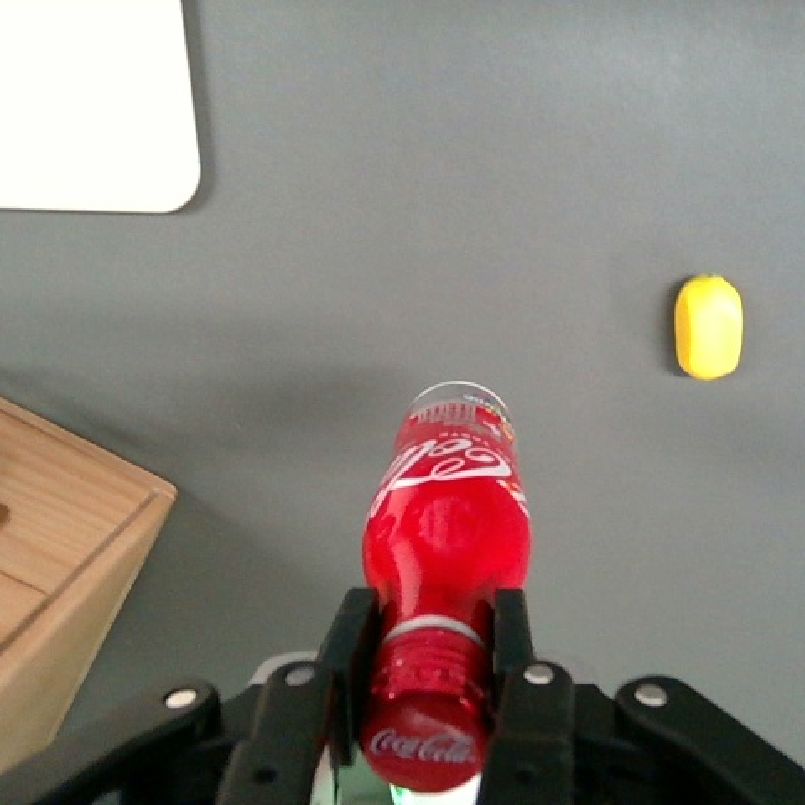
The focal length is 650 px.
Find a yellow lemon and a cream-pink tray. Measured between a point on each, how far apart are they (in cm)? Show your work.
Yellow lemon: at (706, 327), depth ≈ 48.2 cm
Cream-pink tray: at (49, 103), depth ≈ 46.2 cm
Offset across the image ≈ 50.7 cm
Depth offset = 48.2 − 46.2 = 2.0 cm
Total distance = √(offset across the image² + depth offset²) = √(50.7² + 2.0²) = 50.7 cm
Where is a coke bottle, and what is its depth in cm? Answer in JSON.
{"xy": [445, 537], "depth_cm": 16.7}
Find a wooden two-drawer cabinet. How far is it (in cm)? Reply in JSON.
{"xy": [7, 554], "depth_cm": 42.5}
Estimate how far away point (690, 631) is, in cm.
63.9
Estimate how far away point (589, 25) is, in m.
0.45
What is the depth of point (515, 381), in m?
0.54
